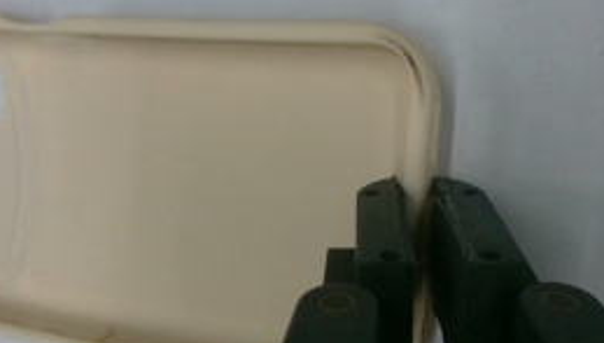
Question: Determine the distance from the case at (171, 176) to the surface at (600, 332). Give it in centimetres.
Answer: It's about 9.8cm.

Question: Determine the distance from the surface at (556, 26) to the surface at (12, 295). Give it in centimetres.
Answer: It's about 17.0cm.

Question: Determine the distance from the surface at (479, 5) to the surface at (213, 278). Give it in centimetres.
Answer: It's about 8.7cm.

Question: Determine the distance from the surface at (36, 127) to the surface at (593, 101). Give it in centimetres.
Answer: It's about 14.0cm.

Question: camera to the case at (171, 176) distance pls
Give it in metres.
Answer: Approximately 0.126m.

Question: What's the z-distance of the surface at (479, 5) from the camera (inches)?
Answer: I'd say 4.0in.

